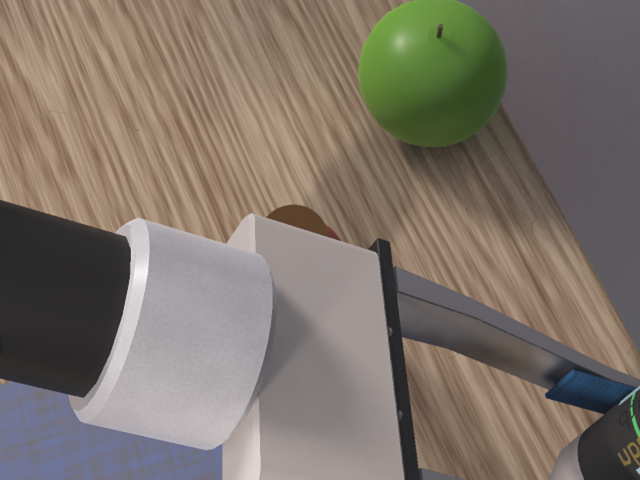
Length of the straight line joining the surface at [574, 330] and the surface at [169, 136]?
around 9.7 inches
the depth at the surface at [574, 330]?
around 23.8 inches
Can you tell how far the surface at [299, 176] is from the camera?
around 25.2 inches
How far off is the surface at [169, 136] from whoever took this picture?
around 25.5 inches
Give me the depth of the surface at [513, 108].
around 55.3 inches
what depth is the surface at [580, 398] at
around 17.7 inches
What's the distance to the surface at [591, 417] from the camera position?
around 23.2 inches
